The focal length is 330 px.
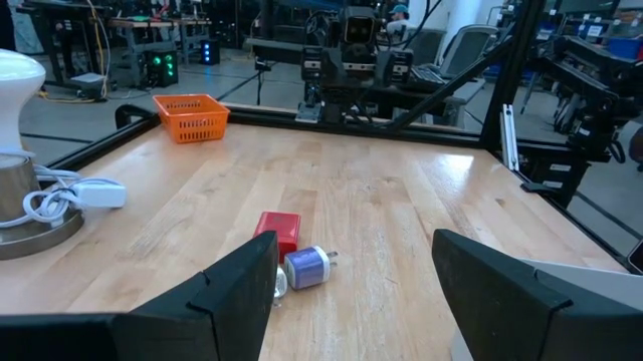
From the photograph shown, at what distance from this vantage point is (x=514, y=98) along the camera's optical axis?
0.705 m

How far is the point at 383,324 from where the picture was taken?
0.911 feet

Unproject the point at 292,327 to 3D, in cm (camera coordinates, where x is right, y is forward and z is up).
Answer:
(-2.6, 26.6, -11.7)

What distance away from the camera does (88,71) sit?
3.773 m

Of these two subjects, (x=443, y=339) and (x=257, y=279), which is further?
(x=443, y=339)

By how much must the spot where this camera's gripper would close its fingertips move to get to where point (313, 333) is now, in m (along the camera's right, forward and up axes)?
(-0.018, 0.153, -0.102)

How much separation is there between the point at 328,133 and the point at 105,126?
3071 mm

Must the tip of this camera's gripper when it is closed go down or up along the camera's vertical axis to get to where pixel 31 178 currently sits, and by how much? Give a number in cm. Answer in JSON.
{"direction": "up", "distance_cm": 2.4}

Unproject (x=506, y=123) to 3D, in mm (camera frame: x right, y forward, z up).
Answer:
(393, 696, 131)

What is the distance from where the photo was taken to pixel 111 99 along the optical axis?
3781 millimetres

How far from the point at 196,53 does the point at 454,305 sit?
18.434ft

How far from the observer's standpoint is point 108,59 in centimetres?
376.4

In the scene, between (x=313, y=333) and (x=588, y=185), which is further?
(x=588, y=185)

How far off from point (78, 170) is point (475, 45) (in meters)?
1.743

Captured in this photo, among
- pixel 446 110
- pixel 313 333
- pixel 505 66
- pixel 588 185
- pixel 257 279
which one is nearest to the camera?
pixel 257 279

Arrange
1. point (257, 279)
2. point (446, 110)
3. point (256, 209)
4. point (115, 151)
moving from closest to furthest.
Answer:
point (257, 279) < point (256, 209) < point (115, 151) < point (446, 110)

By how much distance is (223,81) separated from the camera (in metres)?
4.670

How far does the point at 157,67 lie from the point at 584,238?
478.7 centimetres

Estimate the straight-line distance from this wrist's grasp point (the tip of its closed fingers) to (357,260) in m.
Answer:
0.250

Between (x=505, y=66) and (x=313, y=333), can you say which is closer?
(x=313, y=333)

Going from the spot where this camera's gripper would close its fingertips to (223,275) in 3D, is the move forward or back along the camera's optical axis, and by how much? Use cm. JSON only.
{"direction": "back", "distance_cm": 3.7}

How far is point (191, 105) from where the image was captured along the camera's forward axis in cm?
70.2

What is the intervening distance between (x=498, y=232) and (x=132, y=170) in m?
0.528

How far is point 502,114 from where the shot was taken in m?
0.702

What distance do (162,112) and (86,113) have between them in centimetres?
347.7

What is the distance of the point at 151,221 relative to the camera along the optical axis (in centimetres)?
37.7

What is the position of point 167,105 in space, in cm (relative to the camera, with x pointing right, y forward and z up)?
(-32.7, 67.5, 16.4)
